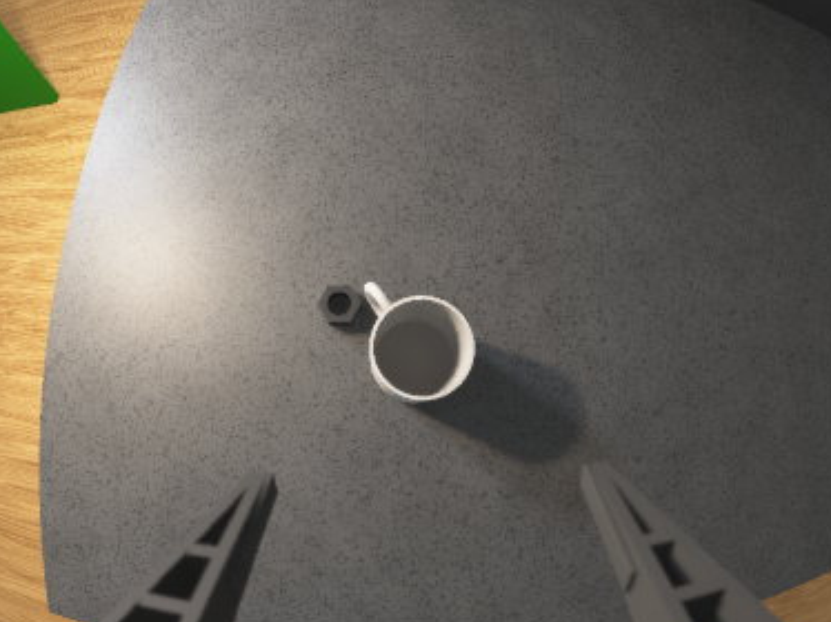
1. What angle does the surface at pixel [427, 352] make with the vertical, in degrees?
90 deg
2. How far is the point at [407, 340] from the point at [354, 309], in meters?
0.064 metres
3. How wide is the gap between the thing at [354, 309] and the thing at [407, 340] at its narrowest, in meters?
0.011 metres
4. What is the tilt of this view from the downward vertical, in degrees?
13 deg
